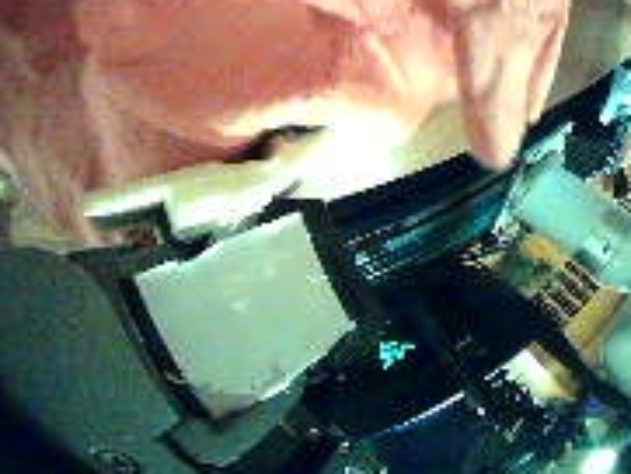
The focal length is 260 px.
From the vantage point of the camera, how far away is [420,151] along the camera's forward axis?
4.10 inches

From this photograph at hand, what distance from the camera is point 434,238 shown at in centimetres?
31.8

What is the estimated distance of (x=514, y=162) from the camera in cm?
26.7

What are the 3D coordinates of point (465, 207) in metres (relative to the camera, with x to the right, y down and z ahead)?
(0.168, -0.019, 0.291)

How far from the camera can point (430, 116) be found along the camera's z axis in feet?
0.295

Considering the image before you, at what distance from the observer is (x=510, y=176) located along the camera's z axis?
28.7cm

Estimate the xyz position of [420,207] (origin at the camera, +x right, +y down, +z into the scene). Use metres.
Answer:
(0.099, -0.022, 0.256)

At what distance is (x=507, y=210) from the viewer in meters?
0.341

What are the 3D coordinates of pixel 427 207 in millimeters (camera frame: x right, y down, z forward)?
(106, -22, 256)

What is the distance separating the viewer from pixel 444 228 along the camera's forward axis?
308 mm

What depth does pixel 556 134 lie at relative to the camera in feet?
0.865

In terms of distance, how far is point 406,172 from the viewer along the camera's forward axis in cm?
11.2
